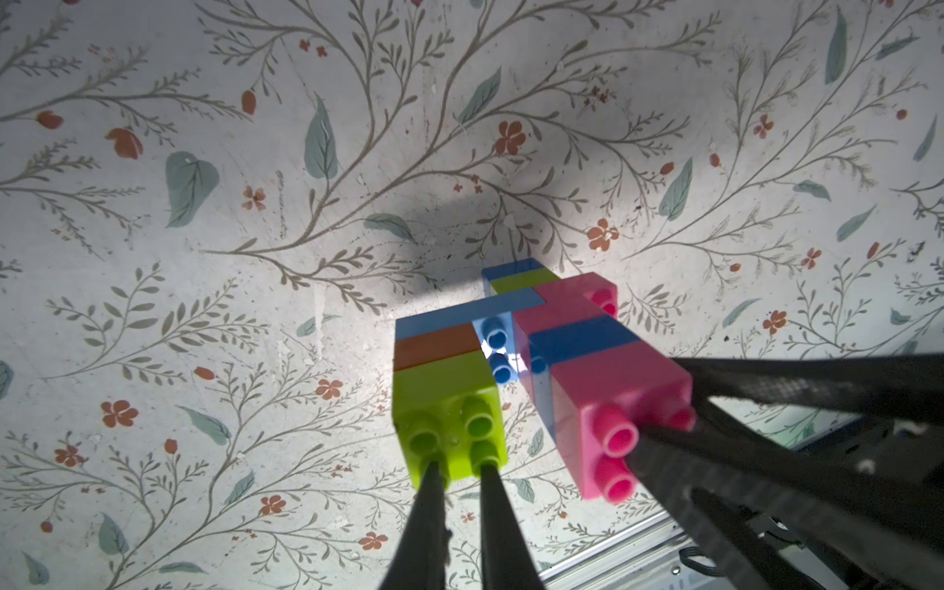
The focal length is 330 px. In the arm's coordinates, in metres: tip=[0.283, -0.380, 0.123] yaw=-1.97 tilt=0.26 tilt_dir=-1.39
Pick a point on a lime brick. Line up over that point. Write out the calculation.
Lime brick: pixel (445, 389)
Spot straight below the gripper: (470, 472)
Offset right in the picture: about -0.005 m
Offset up in the picture: about 0.023 m
Picture right, in the arm's axes = (cos(yaw), sin(yaw)) = (cos(-1.97), sin(-1.97)) = (-0.389, -0.921)
Picture up, in the arm's axes = (-sin(yaw), cos(yaw)) = (0.921, -0.389)
Move = offset right * picture right + offset up * picture up = -0.005 * (-0.389, -0.921) + 0.023 * (0.921, -0.389) = (0.023, -0.004) m
New position = tip + move = (0.283, -0.380) + (0.023, -0.004) = (0.306, -0.384) m
Distance to move = sqrt(0.023^2 + (-0.004)^2) = 0.023 m
Lined up already (within 0.02 m)? 0.023 >= 0.02, so no
